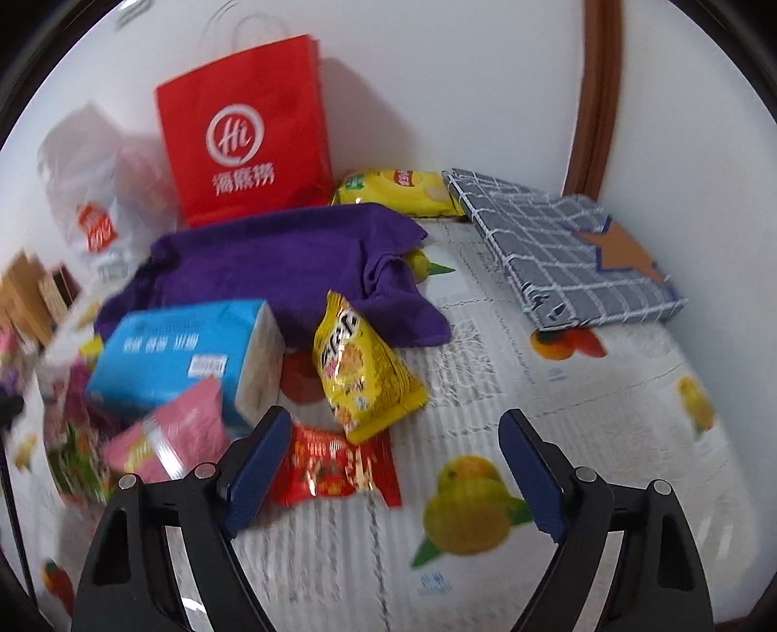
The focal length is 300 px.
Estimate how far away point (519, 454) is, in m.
0.086
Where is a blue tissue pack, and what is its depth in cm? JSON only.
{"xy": [158, 354], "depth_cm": 15.1}
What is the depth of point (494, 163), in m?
0.451
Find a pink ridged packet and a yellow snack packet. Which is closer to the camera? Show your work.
Pink ridged packet: pixel (182, 435), depth ~ 11.1 cm
Yellow snack packet: pixel (370, 389), depth ~ 16.3 cm
Comparison: 11.1 < 16.3
Closer: pink ridged packet
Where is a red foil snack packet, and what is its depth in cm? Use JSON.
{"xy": [322, 466], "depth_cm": 14.4}
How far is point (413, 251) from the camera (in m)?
0.327
